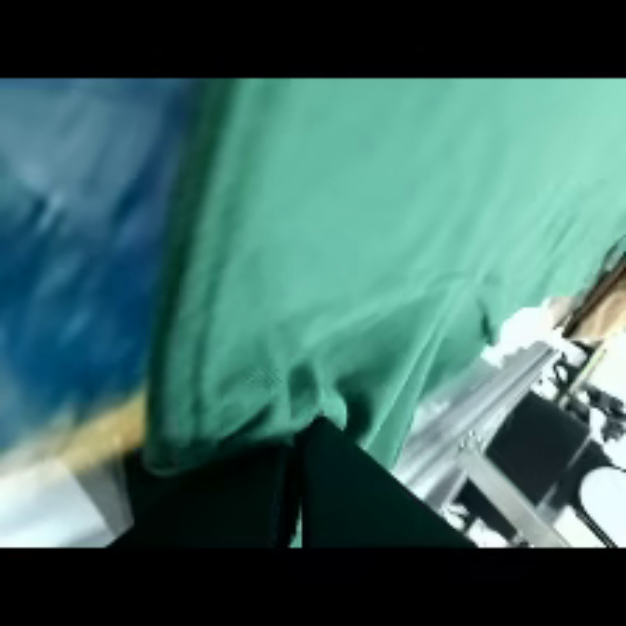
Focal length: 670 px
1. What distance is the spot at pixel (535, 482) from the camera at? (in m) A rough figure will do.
About 0.63 m from the camera.
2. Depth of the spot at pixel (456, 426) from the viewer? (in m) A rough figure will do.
Approximately 0.53 m.
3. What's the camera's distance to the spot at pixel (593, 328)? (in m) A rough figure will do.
It's 0.84 m away.
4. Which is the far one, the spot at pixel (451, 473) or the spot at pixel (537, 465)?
That would be the spot at pixel (537, 465).
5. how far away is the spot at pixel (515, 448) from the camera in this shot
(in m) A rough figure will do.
Depth: 0.64 m.
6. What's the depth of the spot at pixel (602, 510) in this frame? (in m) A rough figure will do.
0.60 m from the camera.
